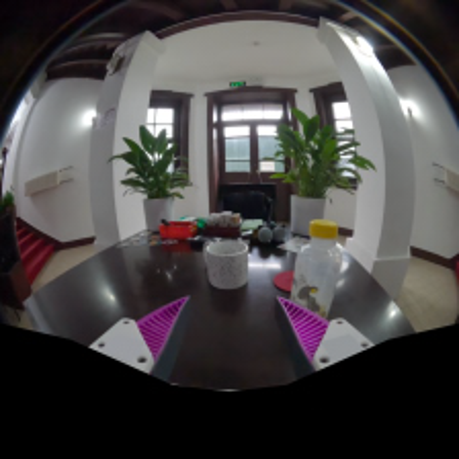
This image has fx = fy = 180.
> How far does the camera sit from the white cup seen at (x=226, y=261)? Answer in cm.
Approx. 34.2 centimetres.
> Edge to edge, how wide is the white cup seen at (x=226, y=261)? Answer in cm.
Approx. 7.8 centimetres.
